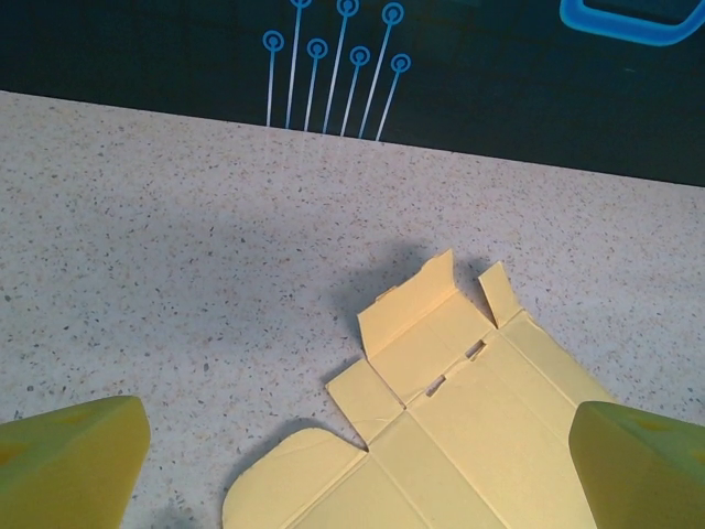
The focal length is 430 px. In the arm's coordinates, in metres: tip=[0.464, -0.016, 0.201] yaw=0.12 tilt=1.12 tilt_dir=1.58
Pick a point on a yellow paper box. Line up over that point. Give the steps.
Yellow paper box: at (461, 401)
Spot straight below the gripper: (284, 517)
Offset right in the picture ≈ 0.116 m
Offset up in the picture ≈ 0.075 m
Picture right, in the arm's axes = (cos(yaw), sin(yaw)) = (cos(0.12), sin(0.12)) = (0.993, 0.120)
Picture up, in the arm's axes = (-sin(yaw), cos(yaw)) = (-0.120, 0.993)
Move = offset right * picture right + offset up * picture up = 0.116 * (0.993, 0.120) + 0.075 * (-0.120, 0.993) = (0.106, 0.088) m
Goal = tip + move = (0.464, -0.016) + (0.106, 0.088) = (0.570, 0.072) m
Distance to move = sqrt(0.106^2 + 0.088^2) = 0.138 m
Already lined up (within 0.02 m)? 0.138 >= 0.02, so no
